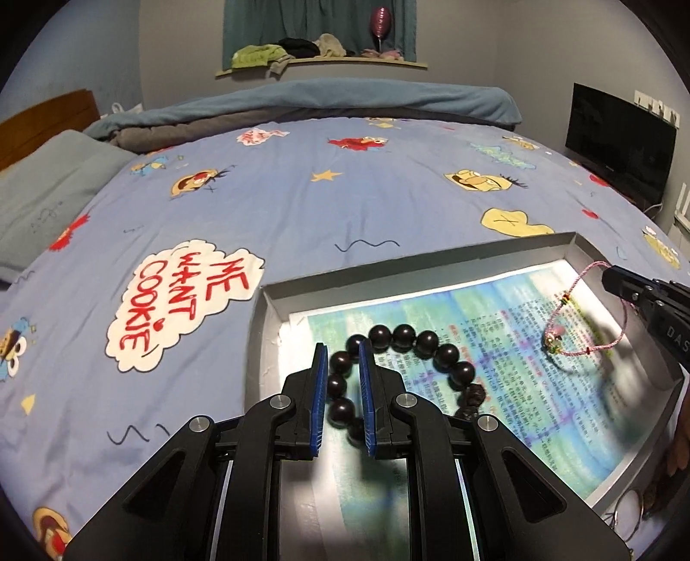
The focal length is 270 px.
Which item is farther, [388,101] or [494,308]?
[388,101]

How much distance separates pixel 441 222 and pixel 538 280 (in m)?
0.119

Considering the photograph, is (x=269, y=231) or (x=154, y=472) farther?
(x=269, y=231)

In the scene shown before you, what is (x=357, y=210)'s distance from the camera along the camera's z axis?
0.287m

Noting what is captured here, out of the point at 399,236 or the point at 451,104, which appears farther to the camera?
the point at 451,104

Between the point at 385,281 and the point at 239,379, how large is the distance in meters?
0.113

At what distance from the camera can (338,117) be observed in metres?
0.796

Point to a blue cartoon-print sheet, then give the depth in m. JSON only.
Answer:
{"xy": [301, 207], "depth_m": 0.299}

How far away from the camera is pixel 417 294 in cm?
18.4

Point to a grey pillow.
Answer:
[47, 194]

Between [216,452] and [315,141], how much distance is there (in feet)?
1.971

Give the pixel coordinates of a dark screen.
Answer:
(621, 143)

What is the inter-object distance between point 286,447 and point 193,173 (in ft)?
1.776

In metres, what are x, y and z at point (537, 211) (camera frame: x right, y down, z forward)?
(0.269, -0.103, 0.288)

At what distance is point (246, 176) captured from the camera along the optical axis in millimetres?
390

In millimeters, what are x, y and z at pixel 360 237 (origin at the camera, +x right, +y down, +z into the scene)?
(15, -44, 246)

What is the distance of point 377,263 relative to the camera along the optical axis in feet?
0.543

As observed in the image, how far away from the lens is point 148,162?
52.6 cm

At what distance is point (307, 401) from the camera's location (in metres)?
0.077

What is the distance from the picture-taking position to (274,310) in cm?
16.6
